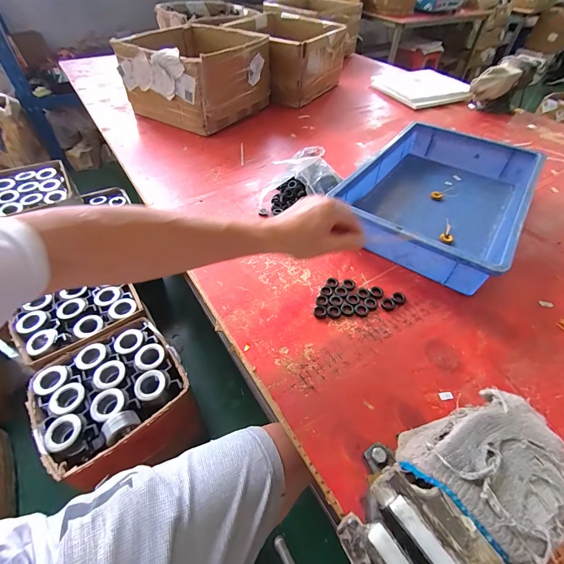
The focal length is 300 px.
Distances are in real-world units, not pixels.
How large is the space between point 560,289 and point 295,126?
745 mm

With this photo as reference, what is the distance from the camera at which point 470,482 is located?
8.40 inches

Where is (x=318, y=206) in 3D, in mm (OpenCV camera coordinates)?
(43, -90, 360)

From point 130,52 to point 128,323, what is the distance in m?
0.751

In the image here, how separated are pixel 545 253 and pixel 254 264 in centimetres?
52.6

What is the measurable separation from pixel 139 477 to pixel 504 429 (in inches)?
16.24

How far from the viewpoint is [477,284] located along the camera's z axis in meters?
0.448

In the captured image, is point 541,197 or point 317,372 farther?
point 541,197

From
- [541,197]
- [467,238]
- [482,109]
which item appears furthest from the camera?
[482,109]

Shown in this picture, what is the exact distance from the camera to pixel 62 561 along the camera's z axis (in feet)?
1.034

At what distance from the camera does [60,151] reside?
220.4 cm

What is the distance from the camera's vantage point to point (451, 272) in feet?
1.495

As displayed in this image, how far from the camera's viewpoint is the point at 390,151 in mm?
650

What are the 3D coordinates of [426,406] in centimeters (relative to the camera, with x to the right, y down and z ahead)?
(17.5, 15.1, 36.2)

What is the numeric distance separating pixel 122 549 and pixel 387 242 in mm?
528

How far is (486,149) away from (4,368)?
1.765 meters

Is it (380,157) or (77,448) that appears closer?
(380,157)

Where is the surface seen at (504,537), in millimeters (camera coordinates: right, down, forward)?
(144, 165, 194)

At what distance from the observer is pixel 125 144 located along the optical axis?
0.831 metres

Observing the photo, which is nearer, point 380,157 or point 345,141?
point 380,157

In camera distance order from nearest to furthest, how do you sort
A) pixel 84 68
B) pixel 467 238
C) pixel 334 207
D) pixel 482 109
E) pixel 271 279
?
pixel 334 207 < pixel 271 279 < pixel 467 238 < pixel 482 109 < pixel 84 68

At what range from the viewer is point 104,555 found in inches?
12.82

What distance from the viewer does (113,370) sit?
0.838 m
